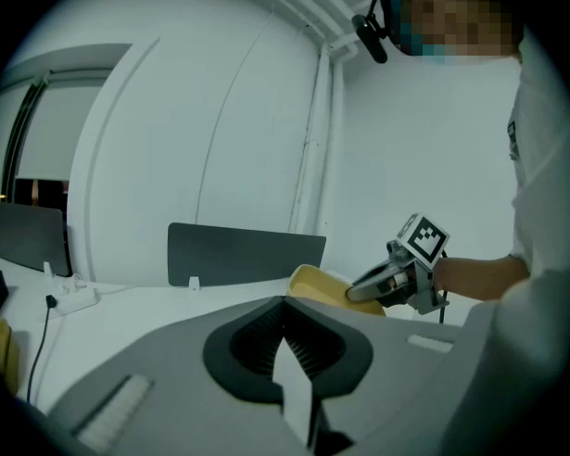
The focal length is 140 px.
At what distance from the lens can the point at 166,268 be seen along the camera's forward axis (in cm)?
46.4

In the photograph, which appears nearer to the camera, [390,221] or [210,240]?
[210,240]

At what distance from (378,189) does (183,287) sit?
1164mm

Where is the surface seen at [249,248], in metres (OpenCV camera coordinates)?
(-0.146, 0.087, 0.566)

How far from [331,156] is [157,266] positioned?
116.9cm

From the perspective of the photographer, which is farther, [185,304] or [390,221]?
[390,221]

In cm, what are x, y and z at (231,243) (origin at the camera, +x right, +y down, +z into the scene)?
(-20.7, 5.9, 51.5)

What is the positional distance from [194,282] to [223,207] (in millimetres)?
336

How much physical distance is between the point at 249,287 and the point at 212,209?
0.380 metres

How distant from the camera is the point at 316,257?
841mm

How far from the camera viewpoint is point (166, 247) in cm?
45.9

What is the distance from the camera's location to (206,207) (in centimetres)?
54.4

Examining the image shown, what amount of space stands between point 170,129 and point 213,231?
1.509ft

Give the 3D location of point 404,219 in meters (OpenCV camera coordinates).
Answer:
(0.718, -0.052, 0.694)

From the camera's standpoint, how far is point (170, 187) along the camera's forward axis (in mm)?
440

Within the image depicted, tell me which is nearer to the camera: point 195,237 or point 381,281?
point 381,281

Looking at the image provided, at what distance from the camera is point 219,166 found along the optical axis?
54.6 cm

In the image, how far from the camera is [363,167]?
0.863 m

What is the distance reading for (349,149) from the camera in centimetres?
92.7

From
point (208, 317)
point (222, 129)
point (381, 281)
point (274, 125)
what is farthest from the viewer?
point (274, 125)

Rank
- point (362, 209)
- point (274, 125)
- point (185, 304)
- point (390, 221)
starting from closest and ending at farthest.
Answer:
point (185, 304) → point (274, 125) → point (390, 221) → point (362, 209)

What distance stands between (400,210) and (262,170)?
0.842m

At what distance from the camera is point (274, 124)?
2.184ft
